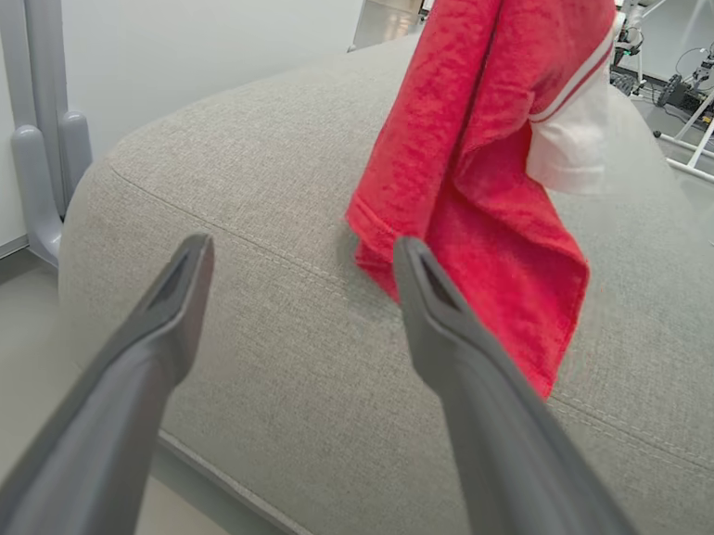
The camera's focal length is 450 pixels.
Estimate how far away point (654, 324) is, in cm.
27.0
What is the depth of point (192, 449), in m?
0.38
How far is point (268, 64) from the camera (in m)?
1.00
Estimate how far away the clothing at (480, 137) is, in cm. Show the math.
True size ≈ 11.9 cm
Edges: (384, 125), (601, 153)
Size in the image = √((601 - 384)² + (153 - 125)²) = 219 px
Depth = focal length × true size / size in the image = 450 × 11.9 / 219 = 24.5 cm
